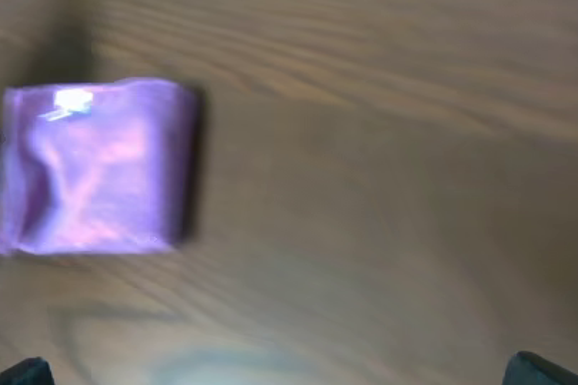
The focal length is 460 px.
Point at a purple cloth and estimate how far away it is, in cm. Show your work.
Pixel: (94, 137)
Edge pixels: (0, 166), (187, 166)
Apparent size = 187 - 0 = 187 px
Real size ≈ 14.5 cm
Distance from the camera = focal length * real size / apparent size = 460 * 14.5 / 187 = 35.7 cm
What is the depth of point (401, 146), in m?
0.31
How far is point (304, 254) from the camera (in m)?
0.30
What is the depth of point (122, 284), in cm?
34.0
